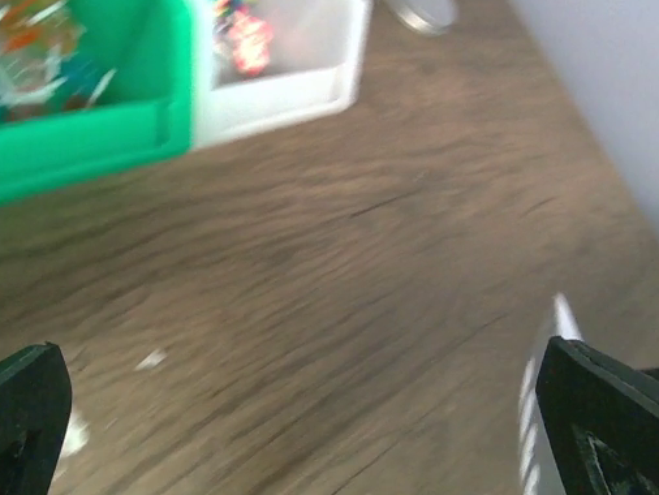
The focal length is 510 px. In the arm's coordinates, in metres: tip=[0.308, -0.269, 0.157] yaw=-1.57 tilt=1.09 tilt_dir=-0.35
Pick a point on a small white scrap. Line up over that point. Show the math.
Small white scrap: pixel (158, 356)
Spot straight below the gripper: (105, 440)
Offset right in the image ≈ 0.017 m
Offset up in the image ≈ 0.035 m
Image right, in the arm's axes = (cos(yaw), sin(yaw)) = (cos(-1.57), sin(-1.57)) = (0.001, -1.000)
Image up, in the arm's axes = (-sin(yaw), cos(yaw)) = (1.000, 0.001)
Move = offset right · image right + offset up · image up = 0.017 · (0.001, -1.000) + 0.035 · (1.000, 0.001) = (0.035, -0.017) m
Goal = tip + move = (0.308, -0.269) + (0.035, -0.017) = (0.343, -0.286) m
Length of the move = √(0.035² + (-0.017)²) = 0.039 m
Already lined up (within 0.02 m)? 0.039 ≥ 0.02, so no
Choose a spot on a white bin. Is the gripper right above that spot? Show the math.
White bin: pixel (314, 1)
Spot straight below the gripper: (105, 440)
Offset right in the image ≈ 0.066 m
Offset up in the image ≈ 0.240 m
Image right, in the arm's axes = (cos(yaw), sin(yaw)) = (cos(-1.57), sin(-1.57)) = (0.001, -1.000)
Image up, in the arm's axes = (-sin(yaw), cos(yaw)) = (1.000, 0.001)
Move = offset right · image right + offset up · image up = 0.066 · (0.001, -1.000) + 0.240 · (1.000, 0.001) = (0.240, -0.066) m
Goal = tip + move = (0.308, -0.269) + (0.240, -0.066) = (0.548, -0.335) m
Length of the move = √(0.240² + (-0.066)²) = 0.249 m
Lined up (within 0.02 m)? 0.249 ≥ 0.02, so no
